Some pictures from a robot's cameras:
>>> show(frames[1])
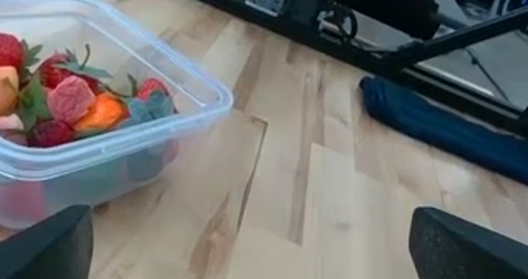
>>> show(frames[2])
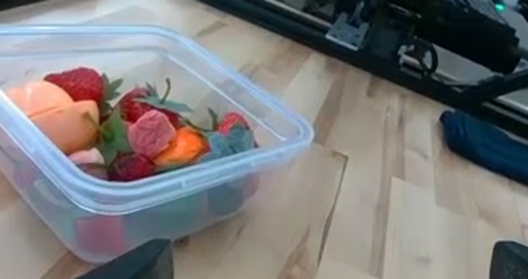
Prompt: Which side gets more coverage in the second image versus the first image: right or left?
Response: left

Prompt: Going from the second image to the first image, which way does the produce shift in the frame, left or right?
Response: left

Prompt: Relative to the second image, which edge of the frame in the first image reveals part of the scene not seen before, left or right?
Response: right

